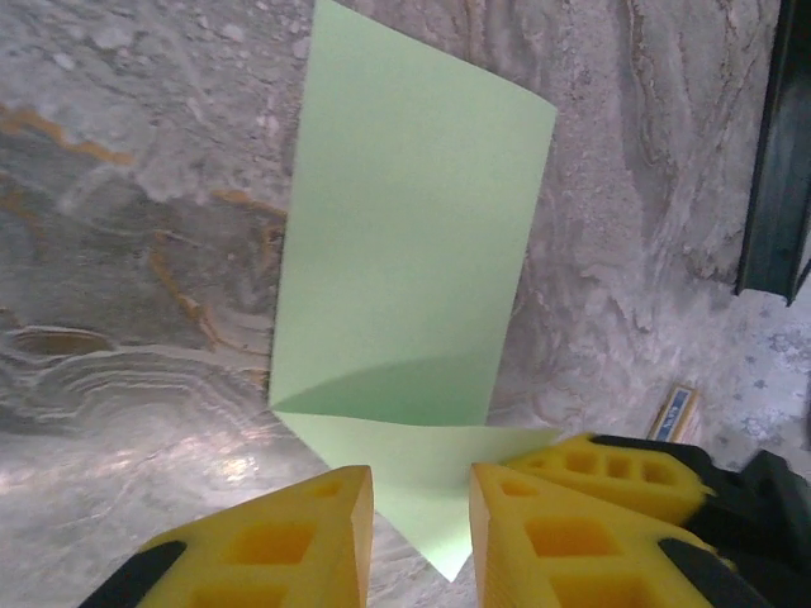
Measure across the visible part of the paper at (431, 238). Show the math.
Real size ≈ 15.7 cm
Edges: (398, 530), (452, 57)
Size in pixels = √((452 - 398)² + (530 - 57)²) = 476 px
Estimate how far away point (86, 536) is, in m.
0.105
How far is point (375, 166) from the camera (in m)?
0.133
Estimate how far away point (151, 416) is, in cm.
10.8
